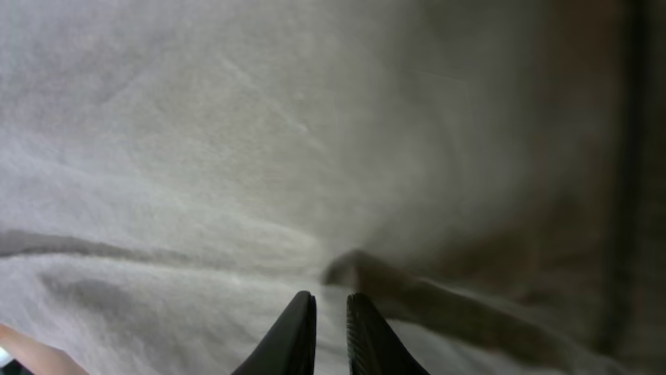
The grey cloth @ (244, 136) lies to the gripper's left.
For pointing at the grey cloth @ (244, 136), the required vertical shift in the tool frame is up.
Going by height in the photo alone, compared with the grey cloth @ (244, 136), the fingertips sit lower.
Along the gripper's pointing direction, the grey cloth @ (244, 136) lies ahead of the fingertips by 0.03 m.
